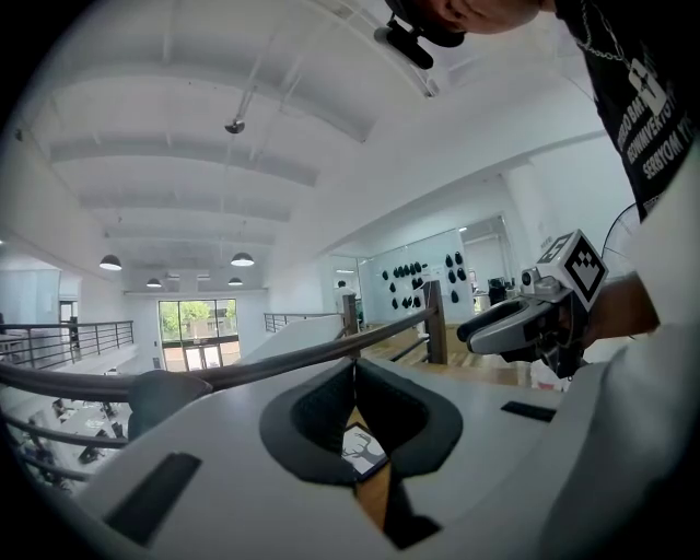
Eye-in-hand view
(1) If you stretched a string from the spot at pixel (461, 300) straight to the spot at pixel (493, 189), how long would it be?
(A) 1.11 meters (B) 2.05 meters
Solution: B
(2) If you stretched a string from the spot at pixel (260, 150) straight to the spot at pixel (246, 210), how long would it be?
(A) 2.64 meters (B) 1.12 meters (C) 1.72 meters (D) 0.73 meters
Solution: C
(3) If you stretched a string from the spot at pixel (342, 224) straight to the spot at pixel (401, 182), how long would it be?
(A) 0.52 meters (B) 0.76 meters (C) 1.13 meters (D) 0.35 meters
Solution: C
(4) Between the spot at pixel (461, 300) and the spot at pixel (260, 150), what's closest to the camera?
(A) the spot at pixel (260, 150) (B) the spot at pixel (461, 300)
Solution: A
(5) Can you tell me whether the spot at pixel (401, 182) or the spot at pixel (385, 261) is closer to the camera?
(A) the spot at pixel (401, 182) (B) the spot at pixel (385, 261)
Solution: A
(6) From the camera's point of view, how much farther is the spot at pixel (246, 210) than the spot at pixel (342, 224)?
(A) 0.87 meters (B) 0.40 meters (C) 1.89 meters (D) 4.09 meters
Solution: A
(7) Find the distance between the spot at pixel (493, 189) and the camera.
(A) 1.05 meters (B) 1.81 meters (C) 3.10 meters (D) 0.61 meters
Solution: B
